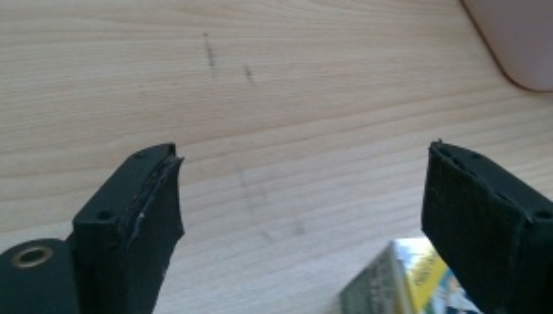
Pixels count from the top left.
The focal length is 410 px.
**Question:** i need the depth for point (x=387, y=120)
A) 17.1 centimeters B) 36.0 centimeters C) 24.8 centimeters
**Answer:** C

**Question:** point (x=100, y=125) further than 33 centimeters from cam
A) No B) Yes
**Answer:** A

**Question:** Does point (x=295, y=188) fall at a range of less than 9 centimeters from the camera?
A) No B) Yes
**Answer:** A

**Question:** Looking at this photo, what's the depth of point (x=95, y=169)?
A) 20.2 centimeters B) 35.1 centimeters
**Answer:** A

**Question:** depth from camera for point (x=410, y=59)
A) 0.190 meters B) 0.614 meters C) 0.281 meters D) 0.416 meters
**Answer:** C

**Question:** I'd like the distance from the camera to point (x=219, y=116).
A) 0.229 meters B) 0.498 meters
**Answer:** A

